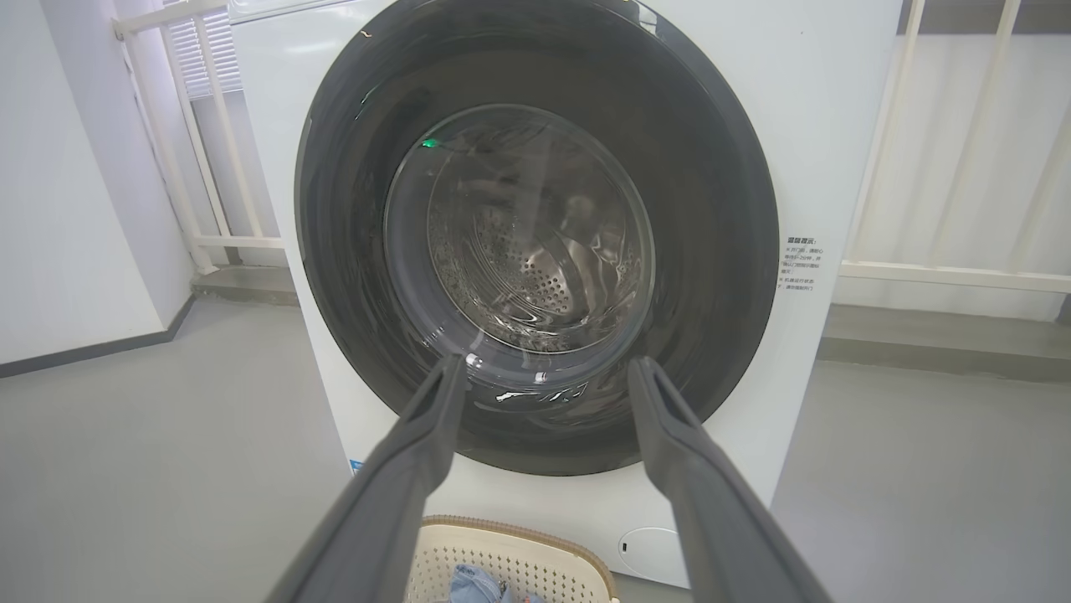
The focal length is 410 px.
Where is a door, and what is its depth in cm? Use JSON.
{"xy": [711, 251], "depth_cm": 31.0}
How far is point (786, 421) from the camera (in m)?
0.37
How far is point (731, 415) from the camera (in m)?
0.39
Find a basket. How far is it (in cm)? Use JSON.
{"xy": [518, 553], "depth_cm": 47.3}
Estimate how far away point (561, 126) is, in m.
0.34
